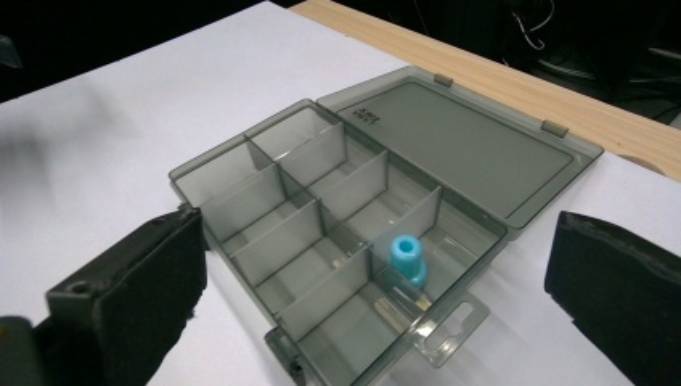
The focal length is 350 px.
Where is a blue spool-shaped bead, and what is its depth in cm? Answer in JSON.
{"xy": [405, 259], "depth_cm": 19.6}
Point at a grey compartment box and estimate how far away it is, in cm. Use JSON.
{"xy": [466, 172], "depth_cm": 27.2}
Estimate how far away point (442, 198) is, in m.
0.229
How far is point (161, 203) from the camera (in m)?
0.297
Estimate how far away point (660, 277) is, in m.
0.061
